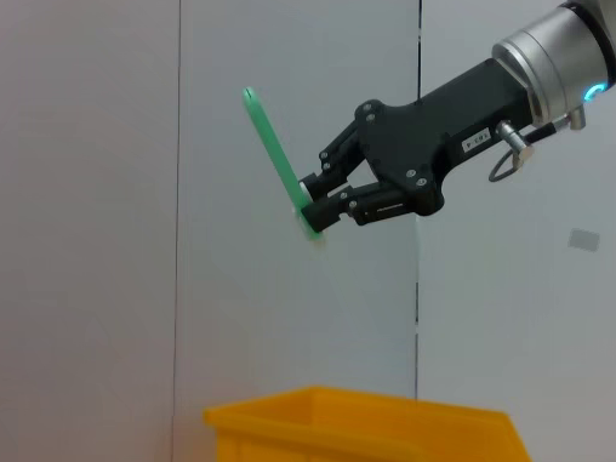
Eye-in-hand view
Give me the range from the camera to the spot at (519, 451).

Roughly 21.3 in

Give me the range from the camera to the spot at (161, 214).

Roughly 22.8 in

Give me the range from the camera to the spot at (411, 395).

Roughly 35.2 in

